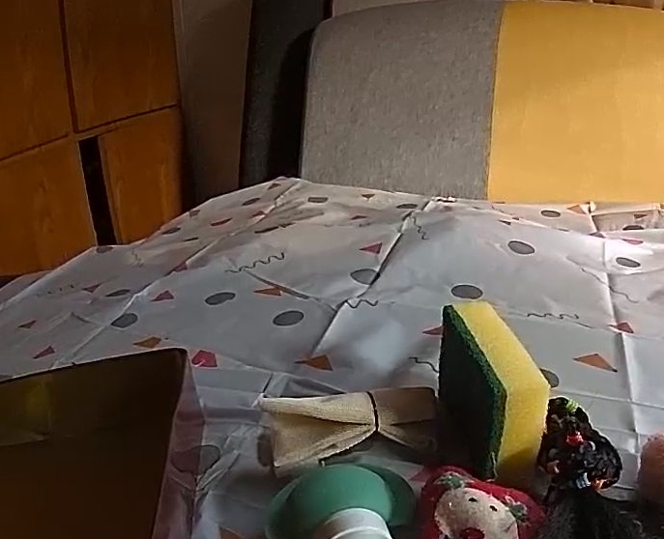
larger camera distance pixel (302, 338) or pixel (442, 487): pixel (302, 338)
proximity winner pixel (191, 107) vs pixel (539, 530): pixel (539, 530)
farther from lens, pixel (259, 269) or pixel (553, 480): pixel (259, 269)
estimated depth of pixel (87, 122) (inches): 50.9
